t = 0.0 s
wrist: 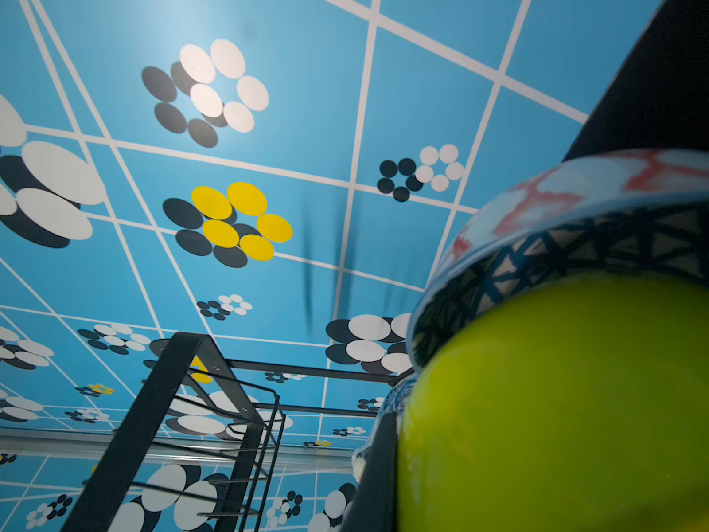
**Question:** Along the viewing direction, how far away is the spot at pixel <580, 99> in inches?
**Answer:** 6.9 inches.

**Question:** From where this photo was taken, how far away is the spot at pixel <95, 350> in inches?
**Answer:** It's about 19.8 inches away.

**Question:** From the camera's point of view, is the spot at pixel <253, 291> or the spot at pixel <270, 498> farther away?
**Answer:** Probably the spot at pixel <270, 498>.

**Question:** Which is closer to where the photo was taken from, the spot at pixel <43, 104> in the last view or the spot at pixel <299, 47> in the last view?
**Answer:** Closer: the spot at pixel <299, 47> in the last view

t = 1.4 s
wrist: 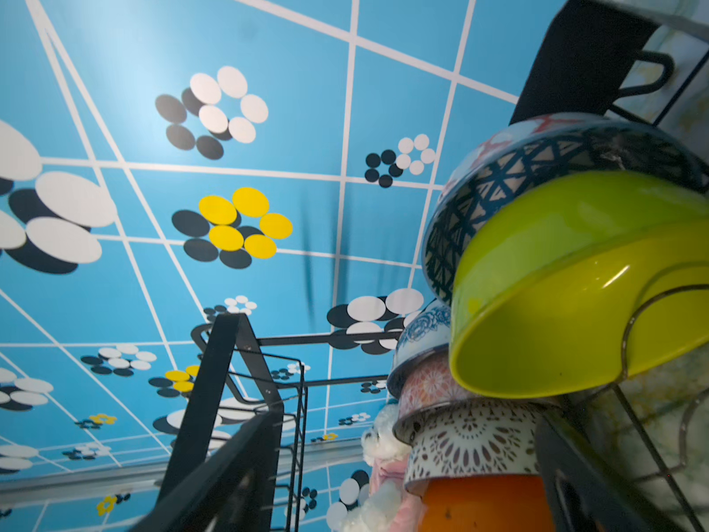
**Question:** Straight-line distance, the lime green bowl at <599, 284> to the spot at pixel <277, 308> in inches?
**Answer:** It comes to 14.5 inches.

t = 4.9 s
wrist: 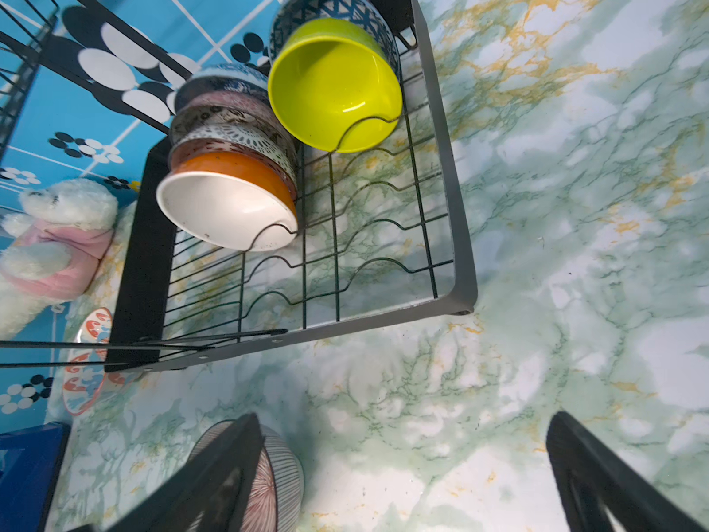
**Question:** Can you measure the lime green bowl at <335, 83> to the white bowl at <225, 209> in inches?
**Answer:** Just about 6.7 inches.

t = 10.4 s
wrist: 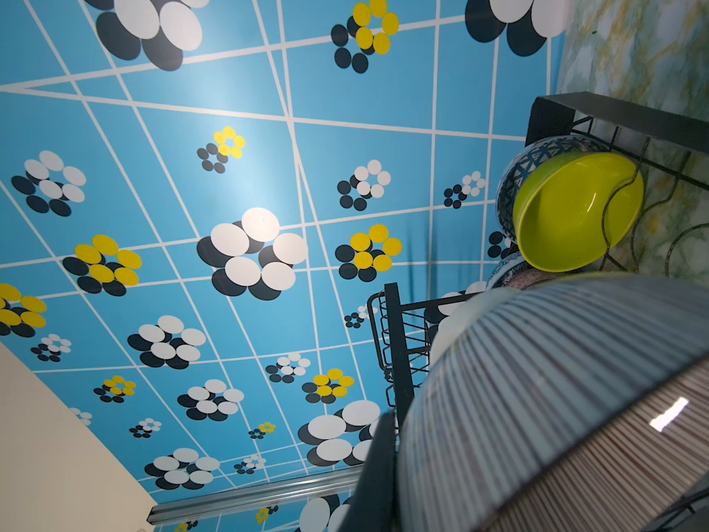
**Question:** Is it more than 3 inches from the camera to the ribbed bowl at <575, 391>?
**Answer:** No

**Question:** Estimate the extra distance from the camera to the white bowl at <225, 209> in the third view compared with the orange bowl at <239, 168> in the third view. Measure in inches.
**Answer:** Just about 3.2 inches.

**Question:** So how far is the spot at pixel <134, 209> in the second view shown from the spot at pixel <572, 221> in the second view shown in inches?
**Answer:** approx 14.2 inches

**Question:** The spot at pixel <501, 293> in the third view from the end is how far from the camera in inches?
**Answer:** Close to 3.2 inches.

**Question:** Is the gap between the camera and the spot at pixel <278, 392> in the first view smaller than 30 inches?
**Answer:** Yes

